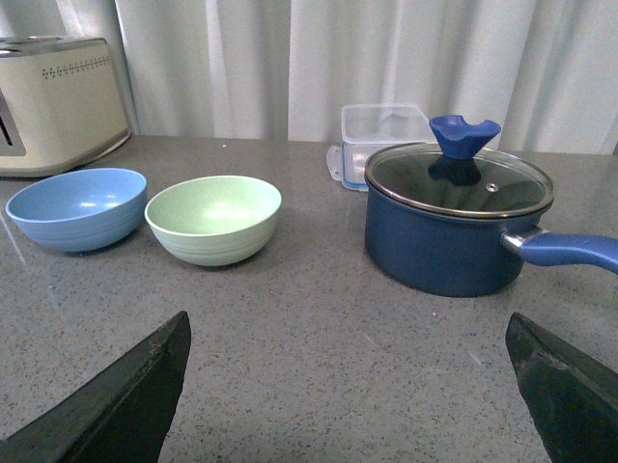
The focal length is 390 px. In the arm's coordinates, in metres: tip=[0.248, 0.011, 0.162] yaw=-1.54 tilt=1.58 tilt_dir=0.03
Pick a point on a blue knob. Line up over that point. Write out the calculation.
Blue knob: at (460, 139)
Going straight down, the gripper lands: below the picture
Gap right in the picture ≈ 0.120 m
Gap up in the picture ≈ 0.250 m
Picture right, in the arm's axes = (cos(yaw), sin(yaw)) = (cos(-1.54), sin(-1.54)) = (0.031, -1.000)
Picture up, in the arm's axes = (-sin(yaw), cos(yaw)) = (1.000, 0.031)
Move = gap right × picture right + gap up × picture up = 0.120 × (0.031, -1.000) + 0.250 × (1.000, 0.031) = (0.254, -0.112) m
New position = tip + move = (0.248, 0.011) + (0.254, -0.112) = (0.502, -0.101) m
Distance to move = √(0.254² + (-0.112)²) = 0.278 m
Already lined up (within 0.02 m)? 0.278 ≥ 0.02, so no
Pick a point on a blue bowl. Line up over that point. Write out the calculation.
Blue bowl: at (75, 224)
Going straight down, the gripper lands: below the picture
Gap right in the picture ≈ -0.235 m
Gap up in the picture ≈ 0.246 m
Picture right, in the arm's axes = (cos(yaw), sin(yaw)) = (cos(-1.54), sin(-1.54)) = (0.031, -1.000)
Picture up, in the arm's axes = (-sin(yaw), cos(yaw)) = (1.000, 0.031)
Move = gap right × picture right + gap up × picture up = -0.235 × (0.031, -1.000) + 0.246 × (1.000, 0.031) = (0.239, 0.243) m
New position = tip + move = (0.248, 0.011) + (0.239, 0.243) = (0.487, 0.254) m
Distance to move = √(0.239² + 0.243²) = 0.341 m
Already lined up (within 0.02 m)? 0.341 ≥ 0.02, so no
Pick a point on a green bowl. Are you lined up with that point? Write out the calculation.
Green bowl: at (210, 221)
Going straight down, the gripper lands: below the picture
Gap right in the picture ≈ -0.126 m
Gap up in the picture ≈ 0.316 m
Picture right, in the arm's axes = (cos(yaw), sin(yaw)) = (cos(-1.54), sin(-1.54)) = (0.031, -1.000)
Picture up, in the arm's axes = (-sin(yaw), cos(yaw)) = (1.000, 0.031)
Move = gap right × picture right + gap up × picture up = -0.126 × (0.031, -1.000) + 0.316 × (1.000, 0.031) = (0.312, 0.136) m
New position = tip + move = (0.248, 0.011) + (0.312, 0.136) = (0.560, 0.147) m
Distance to move = √(0.312² + 0.136²) = 0.340 m
Lined up (within 0.02 m)? 0.340 ≥ 0.02, so no
